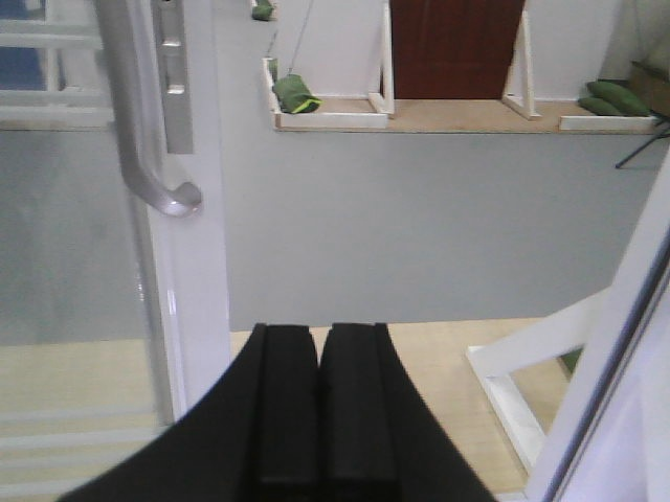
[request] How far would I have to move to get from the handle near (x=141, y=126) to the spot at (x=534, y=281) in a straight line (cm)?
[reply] 160 centimetres
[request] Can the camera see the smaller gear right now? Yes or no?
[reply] no
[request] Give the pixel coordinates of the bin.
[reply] not in view
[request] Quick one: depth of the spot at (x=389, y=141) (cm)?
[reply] 277 centimetres
